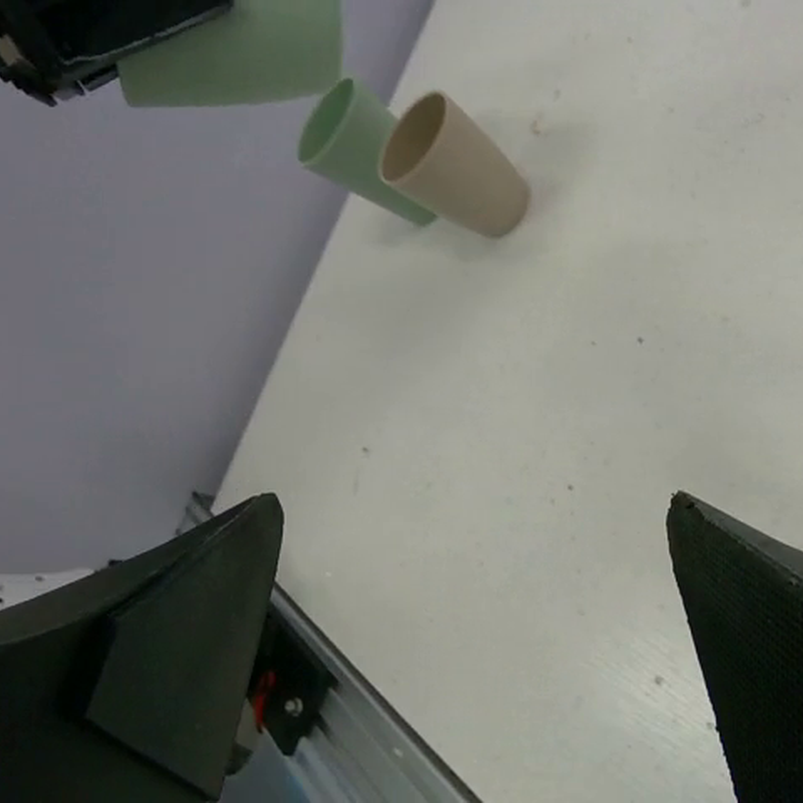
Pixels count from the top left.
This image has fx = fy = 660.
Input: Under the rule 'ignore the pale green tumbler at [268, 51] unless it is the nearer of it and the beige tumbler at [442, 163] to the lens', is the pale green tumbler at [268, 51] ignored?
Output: No.
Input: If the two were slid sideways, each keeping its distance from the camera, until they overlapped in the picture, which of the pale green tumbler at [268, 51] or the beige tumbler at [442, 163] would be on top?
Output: The pale green tumbler.
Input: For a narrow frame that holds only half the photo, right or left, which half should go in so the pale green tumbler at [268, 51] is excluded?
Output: Right.
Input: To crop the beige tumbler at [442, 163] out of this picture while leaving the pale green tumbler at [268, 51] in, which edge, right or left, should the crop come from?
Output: Right.
